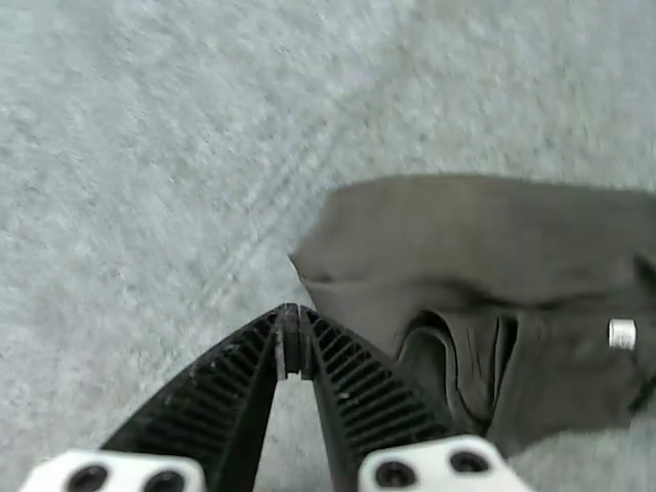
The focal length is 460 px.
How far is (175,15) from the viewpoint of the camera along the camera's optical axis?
0.788 ft

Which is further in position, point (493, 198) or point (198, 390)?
point (493, 198)

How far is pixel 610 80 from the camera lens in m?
0.26

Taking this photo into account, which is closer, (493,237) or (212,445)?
(212,445)

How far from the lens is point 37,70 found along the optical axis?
0.781 ft

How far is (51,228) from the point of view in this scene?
245 millimetres

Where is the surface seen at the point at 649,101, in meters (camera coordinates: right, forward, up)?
(0.186, 0.259, 0.078)

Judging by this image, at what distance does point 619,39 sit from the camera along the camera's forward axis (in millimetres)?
256

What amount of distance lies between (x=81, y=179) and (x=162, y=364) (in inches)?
4.20

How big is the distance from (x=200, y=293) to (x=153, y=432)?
0.558ft

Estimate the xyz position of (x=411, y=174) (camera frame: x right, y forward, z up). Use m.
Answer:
(0.052, 0.253, 0.037)

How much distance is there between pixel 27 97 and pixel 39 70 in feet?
0.05

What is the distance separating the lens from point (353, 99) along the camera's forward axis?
0.25 meters

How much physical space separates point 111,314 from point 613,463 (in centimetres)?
30.4

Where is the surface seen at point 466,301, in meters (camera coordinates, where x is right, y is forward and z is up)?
(0.080, 0.246, -0.032)

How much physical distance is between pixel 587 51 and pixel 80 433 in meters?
0.35

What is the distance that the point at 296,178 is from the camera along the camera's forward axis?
0.821 ft

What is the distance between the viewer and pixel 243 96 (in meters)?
0.25

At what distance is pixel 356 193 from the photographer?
0.25 meters
